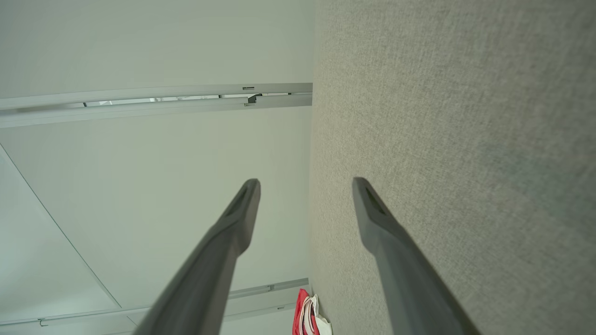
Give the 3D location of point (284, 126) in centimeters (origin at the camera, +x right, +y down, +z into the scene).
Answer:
(-3.8, -12.1, 68.7)

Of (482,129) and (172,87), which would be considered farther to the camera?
(172,87)

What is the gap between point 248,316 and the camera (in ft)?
3.439

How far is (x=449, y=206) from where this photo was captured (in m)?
0.130

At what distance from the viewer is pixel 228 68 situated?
583mm

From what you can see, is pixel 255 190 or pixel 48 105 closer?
pixel 255 190

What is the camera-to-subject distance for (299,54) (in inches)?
23.62

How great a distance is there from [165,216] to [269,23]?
0.678 meters

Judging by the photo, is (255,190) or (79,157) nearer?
(255,190)

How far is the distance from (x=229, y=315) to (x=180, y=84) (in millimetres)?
1037

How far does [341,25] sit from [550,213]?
237 mm

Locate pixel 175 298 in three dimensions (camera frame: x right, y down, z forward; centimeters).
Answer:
(-3.1, 3.4, 5.8)

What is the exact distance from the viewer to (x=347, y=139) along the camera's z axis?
248 mm

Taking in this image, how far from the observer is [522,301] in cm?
9.8

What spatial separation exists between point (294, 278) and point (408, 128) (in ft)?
3.653

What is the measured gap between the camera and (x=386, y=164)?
0.182 meters

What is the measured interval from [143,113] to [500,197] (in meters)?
0.720

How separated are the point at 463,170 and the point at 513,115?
0.116 ft

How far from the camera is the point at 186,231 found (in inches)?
32.49

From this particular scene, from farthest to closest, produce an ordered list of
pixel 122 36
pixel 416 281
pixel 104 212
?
pixel 104 212 → pixel 122 36 → pixel 416 281

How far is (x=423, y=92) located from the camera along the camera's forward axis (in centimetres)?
13.8

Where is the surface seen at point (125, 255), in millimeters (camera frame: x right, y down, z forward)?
(-629, 326, 820)

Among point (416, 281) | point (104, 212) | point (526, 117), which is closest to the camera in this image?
point (416, 281)
